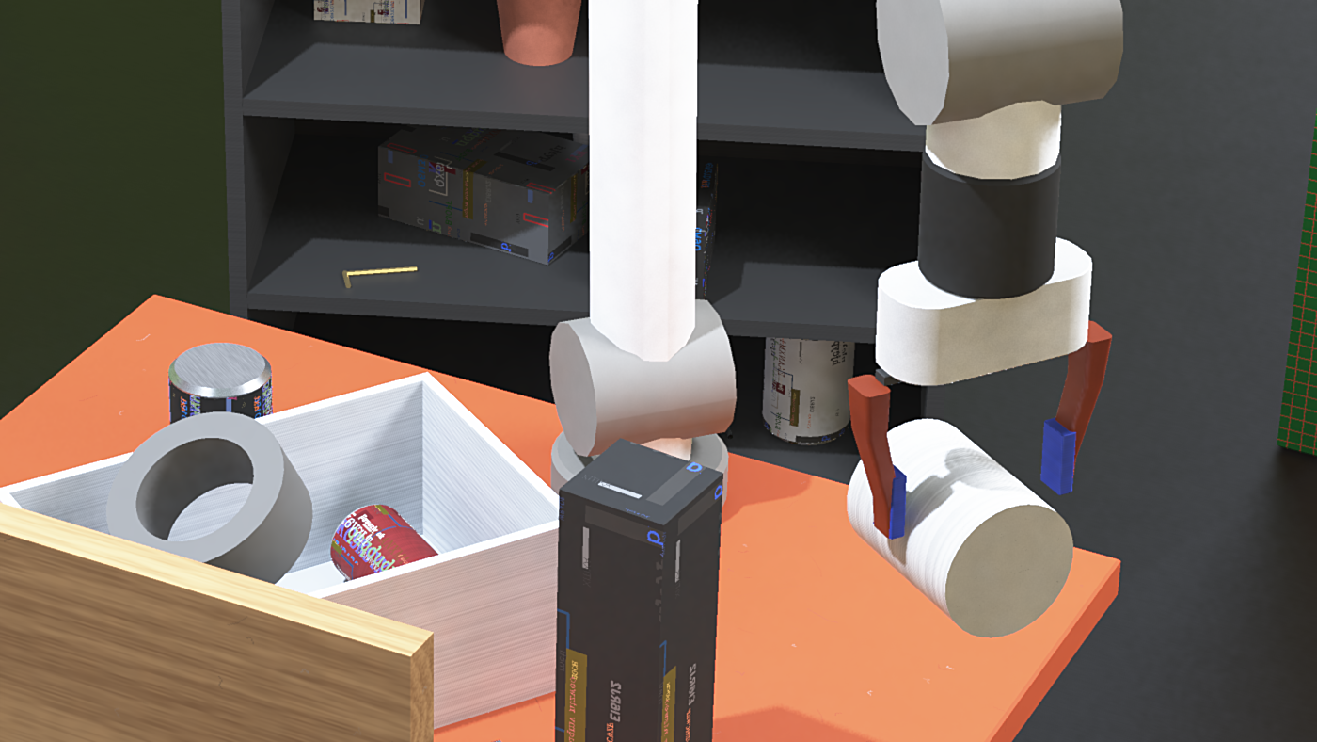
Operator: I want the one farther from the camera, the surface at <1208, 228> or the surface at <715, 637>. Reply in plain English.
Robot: It's the surface at <1208, 228>.
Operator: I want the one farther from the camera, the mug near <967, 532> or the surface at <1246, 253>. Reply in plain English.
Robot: It's the surface at <1246, 253>.
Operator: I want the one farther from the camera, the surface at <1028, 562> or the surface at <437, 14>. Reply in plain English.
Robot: It's the surface at <437, 14>.
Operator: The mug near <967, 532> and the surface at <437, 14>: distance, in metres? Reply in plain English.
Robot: It's about 1.46 metres.
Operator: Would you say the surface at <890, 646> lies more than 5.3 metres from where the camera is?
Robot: no
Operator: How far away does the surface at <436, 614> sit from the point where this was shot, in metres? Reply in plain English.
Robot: Somewhere near 2.55 metres.
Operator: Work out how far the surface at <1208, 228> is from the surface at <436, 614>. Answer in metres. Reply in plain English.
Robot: The distance is about 2.09 metres.
